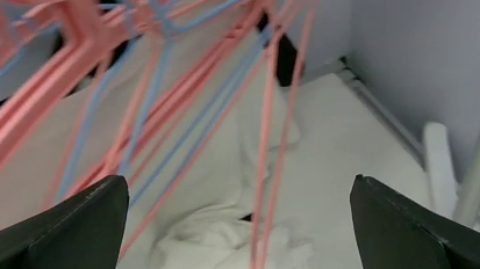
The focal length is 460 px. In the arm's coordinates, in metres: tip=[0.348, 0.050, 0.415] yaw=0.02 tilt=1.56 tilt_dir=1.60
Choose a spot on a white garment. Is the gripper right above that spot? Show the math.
White garment: at (206, 264)
Going straight down, the gripper lands: below the image
Offset right in the image ≈ -0.091 m
Offset up in the image ≈ 0.130 m
Image right, in the arm's axes = (cos(yaw), sin(yaw)) = (cos(0.02), sin(0.02)) = (1.000, 0.020)
Image up, in the arm's axes = (-sin(yaw), cos(yaw)) = (-0.020, 1.000)
Move = offset right × image right + offset up × image up = -0.091 × (1.000, 0.020) + 0.130 × (-0.020, 1.000) = (-0.094, 0.128) m
Target = tip + move = (0.348, 0.050) + (-0.094, 0.128) = (0.254, 0.178) m
Length of the move = √((-0.094)² + 0.128²) = 0.159 m
Lined up (within 0.02 m)? 0.159 ≥ 0.02, so no
